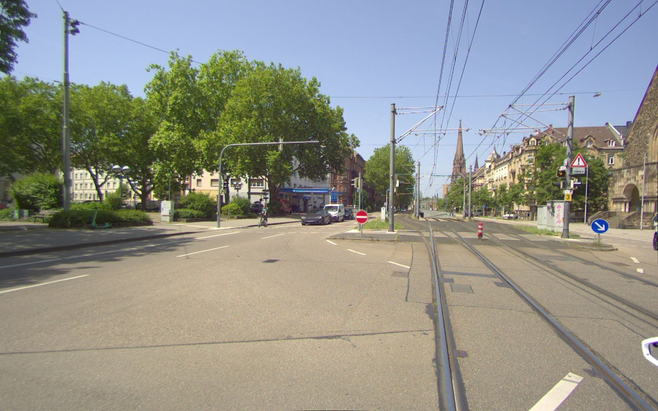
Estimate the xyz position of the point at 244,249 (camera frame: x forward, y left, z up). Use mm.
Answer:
(12160, 3134, -1434)

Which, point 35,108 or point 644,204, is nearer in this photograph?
point 644,204

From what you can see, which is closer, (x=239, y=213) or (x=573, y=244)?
(x=573, y=244)

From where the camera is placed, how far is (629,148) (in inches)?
1755

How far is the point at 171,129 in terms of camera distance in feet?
154

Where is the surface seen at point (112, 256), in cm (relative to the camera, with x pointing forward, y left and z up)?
(1068, 694, -148)

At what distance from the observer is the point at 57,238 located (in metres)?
14.2

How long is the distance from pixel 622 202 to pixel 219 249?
48.7 metres

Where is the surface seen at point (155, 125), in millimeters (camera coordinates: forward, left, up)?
(52223, 27197, 12241)

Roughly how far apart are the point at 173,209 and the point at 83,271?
2103 centimetres

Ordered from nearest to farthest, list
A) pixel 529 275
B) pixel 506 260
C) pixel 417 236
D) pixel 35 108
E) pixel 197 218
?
pixel 529 275 < pixel 506 260 < pixel 417 236 < pixel 197 218 < pixel 35 108

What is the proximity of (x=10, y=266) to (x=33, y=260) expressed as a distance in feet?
3.80

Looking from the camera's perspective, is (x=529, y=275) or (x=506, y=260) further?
(x=506, y=260)

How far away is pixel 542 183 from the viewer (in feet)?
179

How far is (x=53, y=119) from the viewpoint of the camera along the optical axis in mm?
42651

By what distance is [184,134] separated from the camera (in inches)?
2070

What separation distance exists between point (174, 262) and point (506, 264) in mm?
9088

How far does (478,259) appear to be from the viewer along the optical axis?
9855 millimetres

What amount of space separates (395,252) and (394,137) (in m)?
10.5

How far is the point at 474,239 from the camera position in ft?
50.8

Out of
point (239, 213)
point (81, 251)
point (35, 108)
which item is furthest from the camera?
point (35, 108)

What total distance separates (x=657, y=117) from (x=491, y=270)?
4841 centimetres

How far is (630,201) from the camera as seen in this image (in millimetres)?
41567
